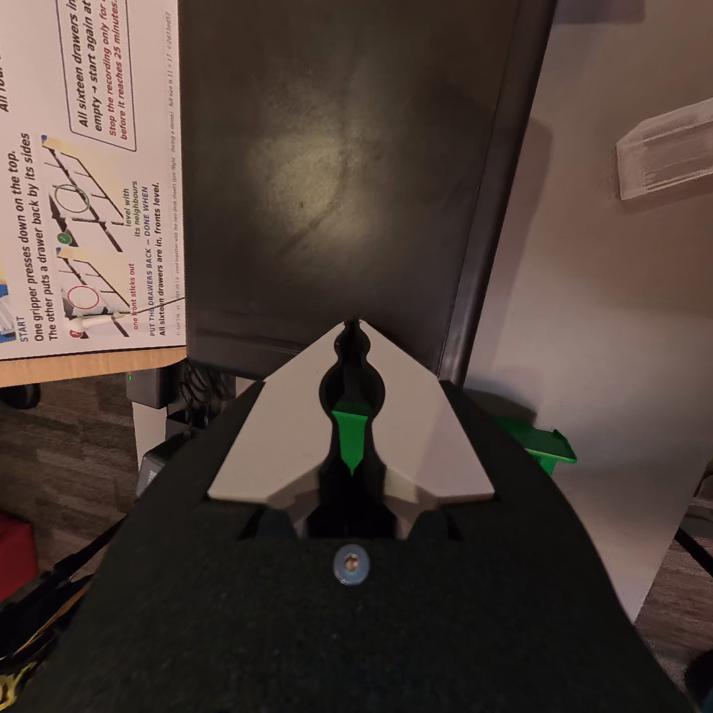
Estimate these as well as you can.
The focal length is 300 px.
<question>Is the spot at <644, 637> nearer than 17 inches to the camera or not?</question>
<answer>no</answer>
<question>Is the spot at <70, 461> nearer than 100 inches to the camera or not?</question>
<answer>yes</answer>
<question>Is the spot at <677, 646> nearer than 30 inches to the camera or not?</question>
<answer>no</answer>
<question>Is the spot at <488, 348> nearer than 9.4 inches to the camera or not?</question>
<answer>no</answer>
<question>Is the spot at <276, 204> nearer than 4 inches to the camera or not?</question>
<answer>no</answer>
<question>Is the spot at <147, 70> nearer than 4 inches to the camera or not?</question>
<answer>no</answer>
